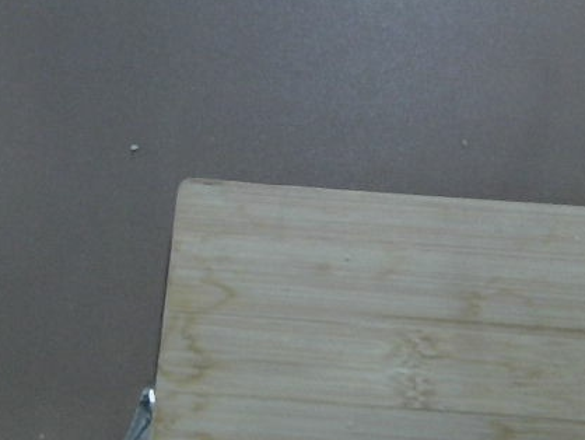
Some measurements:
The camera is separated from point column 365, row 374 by 18.4 centimetres.
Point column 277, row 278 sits 19.1 centimetres from the camera.
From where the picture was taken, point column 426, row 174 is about 21.8 centimetres away.
